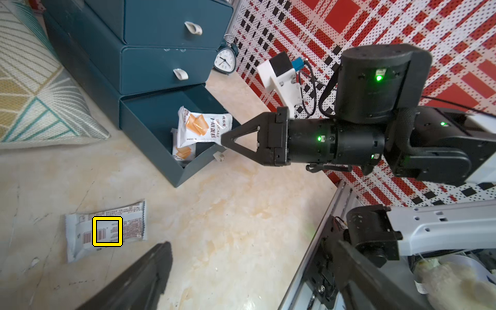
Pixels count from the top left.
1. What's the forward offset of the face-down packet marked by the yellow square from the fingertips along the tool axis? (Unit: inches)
3.5 inches
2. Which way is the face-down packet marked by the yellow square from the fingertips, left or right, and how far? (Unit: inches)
left: 6.9 inches
